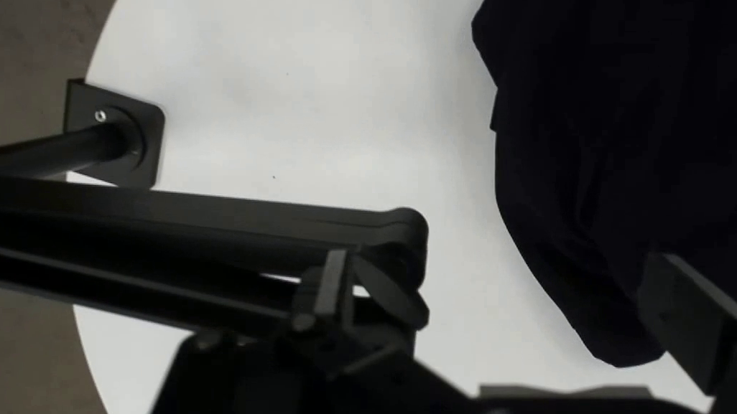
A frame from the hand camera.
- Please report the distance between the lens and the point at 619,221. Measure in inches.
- Approx. 13.9 inches
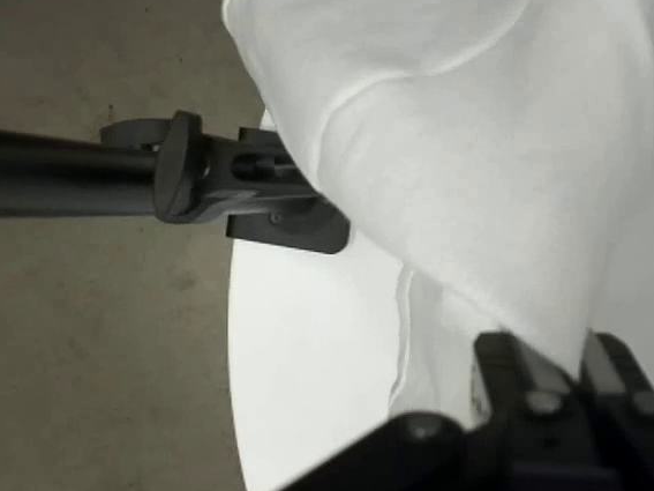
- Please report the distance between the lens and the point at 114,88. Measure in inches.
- Approx. 59.4 inches
